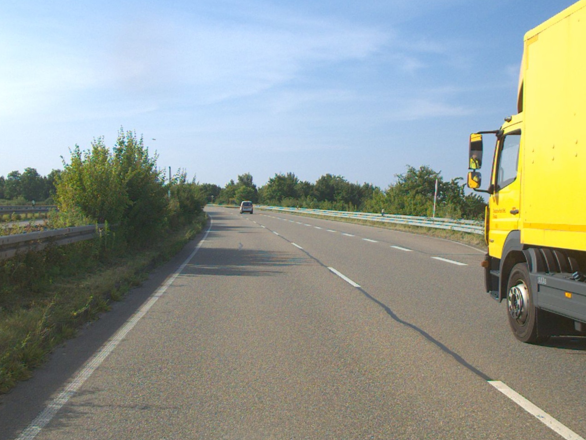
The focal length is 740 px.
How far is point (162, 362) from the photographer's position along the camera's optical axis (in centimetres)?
713

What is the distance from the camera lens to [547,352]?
7726 mm

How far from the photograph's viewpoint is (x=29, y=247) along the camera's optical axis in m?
10.7

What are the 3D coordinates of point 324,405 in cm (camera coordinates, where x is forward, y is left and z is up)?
(572, -24, -135)

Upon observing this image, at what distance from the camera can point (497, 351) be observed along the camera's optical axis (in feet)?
25.8

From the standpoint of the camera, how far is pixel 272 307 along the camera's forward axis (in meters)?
11.1

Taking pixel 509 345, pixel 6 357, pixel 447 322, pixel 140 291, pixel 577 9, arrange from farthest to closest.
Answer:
pixel 140 291 → pixel 447 322 → pixel 509 345 → pixel 577 9 → pixel 6 357

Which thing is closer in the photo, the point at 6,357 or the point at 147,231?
the point at 6,357

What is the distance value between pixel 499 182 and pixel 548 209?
2.34ft

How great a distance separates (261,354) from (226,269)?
31.6ft

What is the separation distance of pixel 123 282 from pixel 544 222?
734 centimetres

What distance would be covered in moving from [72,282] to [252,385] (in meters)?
6.53

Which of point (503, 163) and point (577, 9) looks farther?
point (503, 163)

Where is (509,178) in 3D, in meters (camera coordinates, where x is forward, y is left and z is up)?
(8.68, -2.50, 0.46)

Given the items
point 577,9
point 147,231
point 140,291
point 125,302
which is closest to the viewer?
point 577,9

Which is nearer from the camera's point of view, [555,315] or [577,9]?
[577,9]

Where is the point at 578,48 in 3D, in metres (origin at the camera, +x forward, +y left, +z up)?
(7.05, -2.68, 1.53)

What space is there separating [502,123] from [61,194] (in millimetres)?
11974

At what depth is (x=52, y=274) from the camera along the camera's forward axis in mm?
12080

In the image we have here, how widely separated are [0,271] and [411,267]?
10800 millimetres

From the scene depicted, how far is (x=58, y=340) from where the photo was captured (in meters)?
8.00

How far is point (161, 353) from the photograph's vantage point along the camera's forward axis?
7647mm

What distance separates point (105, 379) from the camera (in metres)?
6.43
